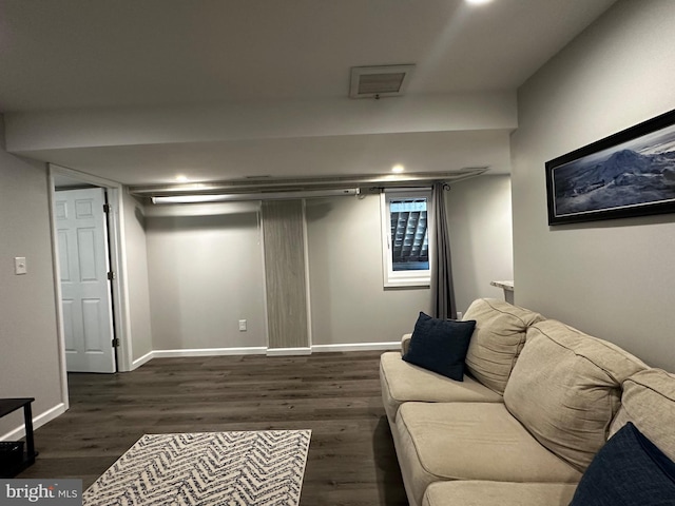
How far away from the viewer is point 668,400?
1.03m

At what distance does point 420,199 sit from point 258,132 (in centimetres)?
267

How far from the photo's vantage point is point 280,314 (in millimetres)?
4234

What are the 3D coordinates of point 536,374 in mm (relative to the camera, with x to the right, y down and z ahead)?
(947, 580, 1571)

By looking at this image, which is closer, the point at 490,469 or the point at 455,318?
the point at 490,469

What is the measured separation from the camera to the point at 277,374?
3.61 m

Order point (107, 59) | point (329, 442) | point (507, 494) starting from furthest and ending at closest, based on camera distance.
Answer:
point (329, 442) → point (107, 59) → point (507, 494)

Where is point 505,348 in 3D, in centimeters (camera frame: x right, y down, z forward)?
(99, 56, 195)

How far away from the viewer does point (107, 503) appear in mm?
1784

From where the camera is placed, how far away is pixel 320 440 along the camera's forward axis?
2.31 metres

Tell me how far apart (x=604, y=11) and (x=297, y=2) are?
147 centimetres

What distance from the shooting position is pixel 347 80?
214cm

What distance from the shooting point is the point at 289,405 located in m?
2.87

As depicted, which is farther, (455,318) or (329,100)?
(455,318)

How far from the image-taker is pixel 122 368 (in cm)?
389

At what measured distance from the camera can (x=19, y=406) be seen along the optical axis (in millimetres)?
2125

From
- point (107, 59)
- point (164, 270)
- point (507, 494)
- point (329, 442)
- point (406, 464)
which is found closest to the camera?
point (507, 494)

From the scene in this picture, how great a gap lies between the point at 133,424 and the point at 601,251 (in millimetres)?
3439

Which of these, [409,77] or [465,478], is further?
[409,77]

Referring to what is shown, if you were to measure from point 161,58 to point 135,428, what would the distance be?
104 inches

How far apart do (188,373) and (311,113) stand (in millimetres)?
3142

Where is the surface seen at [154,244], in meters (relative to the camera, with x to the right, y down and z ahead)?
(-2.42, -0.12, 4.37)

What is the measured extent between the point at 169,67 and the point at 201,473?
7.92 ft
